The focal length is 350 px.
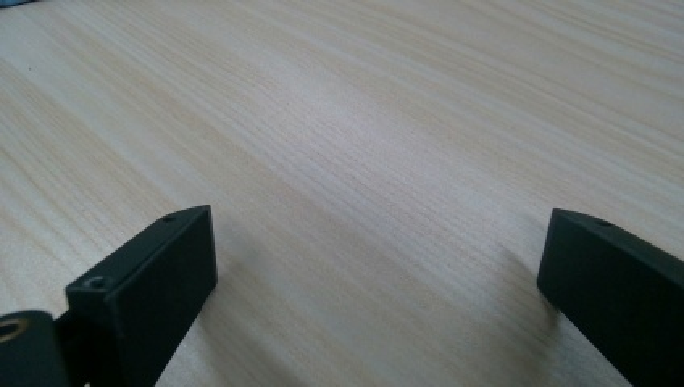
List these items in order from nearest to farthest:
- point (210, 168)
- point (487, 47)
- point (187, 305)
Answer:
point (187, 305) < point (210, 168) < point (487, 47)

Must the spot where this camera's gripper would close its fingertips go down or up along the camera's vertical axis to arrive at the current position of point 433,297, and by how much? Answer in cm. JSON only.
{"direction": "down", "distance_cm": 2.2}

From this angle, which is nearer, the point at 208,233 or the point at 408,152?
the point at 208,233

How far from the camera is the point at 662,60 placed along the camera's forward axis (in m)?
0.138

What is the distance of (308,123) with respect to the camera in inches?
4.91

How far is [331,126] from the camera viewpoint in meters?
0.124

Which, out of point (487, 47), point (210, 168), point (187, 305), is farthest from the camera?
point (487, 47)

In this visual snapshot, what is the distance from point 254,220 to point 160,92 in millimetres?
66

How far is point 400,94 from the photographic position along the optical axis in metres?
0.131

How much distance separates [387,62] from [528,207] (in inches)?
2.95

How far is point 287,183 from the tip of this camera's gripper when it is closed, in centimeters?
2.8

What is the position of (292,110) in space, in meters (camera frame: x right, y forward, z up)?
(-0.018, 0.127, 0.030)

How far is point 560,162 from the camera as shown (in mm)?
117

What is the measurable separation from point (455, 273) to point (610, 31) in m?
0.130

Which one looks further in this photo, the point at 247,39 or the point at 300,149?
the point at 247,39

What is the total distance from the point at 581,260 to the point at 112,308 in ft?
0.283

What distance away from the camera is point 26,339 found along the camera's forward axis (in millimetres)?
44

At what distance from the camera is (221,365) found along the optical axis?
3.56 inches

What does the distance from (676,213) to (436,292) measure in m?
0.081

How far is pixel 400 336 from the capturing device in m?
0.093

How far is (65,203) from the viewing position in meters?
0.111

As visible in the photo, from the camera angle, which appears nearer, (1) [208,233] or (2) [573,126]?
(1) [208,233]

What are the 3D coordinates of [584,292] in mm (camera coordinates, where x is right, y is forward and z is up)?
(51, 73, -21)

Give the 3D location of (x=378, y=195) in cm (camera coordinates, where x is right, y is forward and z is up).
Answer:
(1.2, 11.1, -0.1)

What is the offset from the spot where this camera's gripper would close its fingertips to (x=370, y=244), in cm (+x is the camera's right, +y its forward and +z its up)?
(0.0, -0.8, -0.9)

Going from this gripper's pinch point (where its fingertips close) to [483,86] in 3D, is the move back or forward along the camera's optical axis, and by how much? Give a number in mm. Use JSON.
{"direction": "forward", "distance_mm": 20}

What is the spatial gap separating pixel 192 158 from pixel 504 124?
0.357ft
